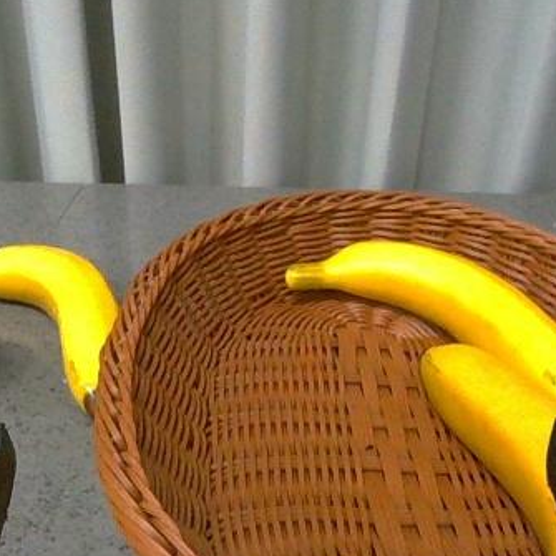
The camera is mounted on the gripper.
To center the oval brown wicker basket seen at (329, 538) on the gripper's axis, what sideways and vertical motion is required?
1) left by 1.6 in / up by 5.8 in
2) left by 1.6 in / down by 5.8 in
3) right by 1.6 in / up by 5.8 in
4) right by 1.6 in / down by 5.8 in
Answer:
4
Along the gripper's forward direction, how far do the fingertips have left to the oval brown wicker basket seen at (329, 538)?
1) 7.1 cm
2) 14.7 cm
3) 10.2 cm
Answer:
3
